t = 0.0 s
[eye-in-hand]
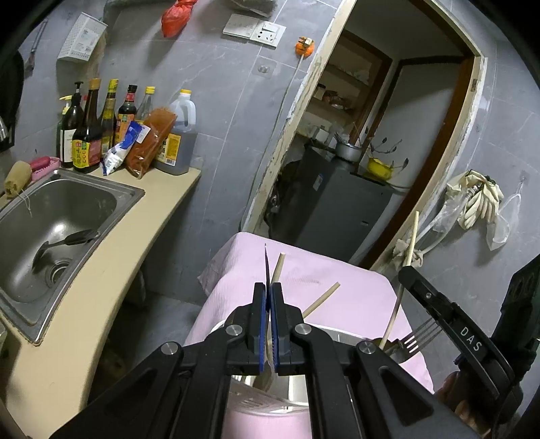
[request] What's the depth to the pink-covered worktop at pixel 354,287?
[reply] About 17.7 inches
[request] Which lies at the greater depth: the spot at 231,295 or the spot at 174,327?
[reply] The spot at 174,327
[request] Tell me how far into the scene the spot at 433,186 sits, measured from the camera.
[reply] About 27.7 inches
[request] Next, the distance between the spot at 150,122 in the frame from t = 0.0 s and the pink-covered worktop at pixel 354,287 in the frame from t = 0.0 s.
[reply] About 26.9 inches
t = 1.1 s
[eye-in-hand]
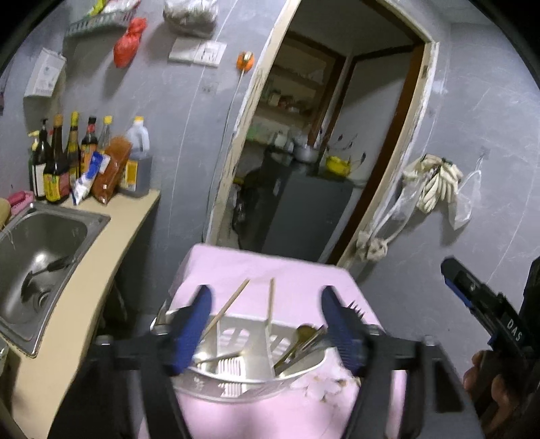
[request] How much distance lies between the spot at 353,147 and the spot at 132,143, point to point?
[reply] About 55.8 inches
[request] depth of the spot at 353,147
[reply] About 53.5 inches
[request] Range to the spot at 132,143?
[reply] About 18.8 inches
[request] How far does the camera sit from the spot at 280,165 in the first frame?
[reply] About 26.2 inches
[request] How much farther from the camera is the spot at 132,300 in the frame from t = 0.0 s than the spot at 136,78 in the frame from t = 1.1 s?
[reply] 17.6 inches
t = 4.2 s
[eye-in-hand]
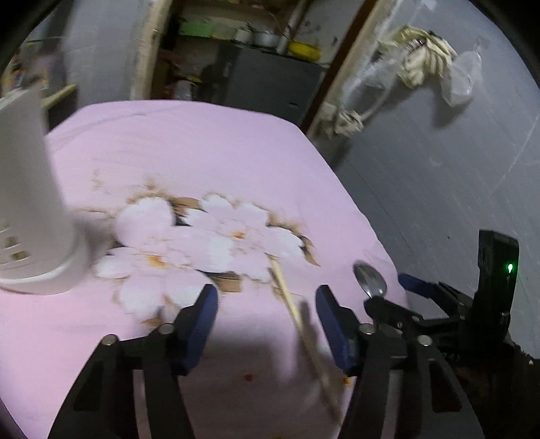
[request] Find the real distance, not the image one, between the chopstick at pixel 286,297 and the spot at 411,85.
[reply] About 30.6 inches
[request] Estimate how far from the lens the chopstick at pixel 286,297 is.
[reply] About 5.8 inches
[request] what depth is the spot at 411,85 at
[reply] About 16.9 inches
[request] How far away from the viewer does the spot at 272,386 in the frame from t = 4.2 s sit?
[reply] About 4.0 inches
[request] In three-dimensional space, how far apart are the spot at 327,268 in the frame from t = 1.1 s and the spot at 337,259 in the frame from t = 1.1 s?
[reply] About 22.4 inches
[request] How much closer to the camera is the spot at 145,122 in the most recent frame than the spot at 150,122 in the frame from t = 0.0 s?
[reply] 9.1 inches
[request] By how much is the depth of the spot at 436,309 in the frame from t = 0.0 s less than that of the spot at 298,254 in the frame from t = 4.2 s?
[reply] 3.0 inches
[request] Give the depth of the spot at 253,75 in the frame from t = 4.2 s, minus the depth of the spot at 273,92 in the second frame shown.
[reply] -32.0 inches
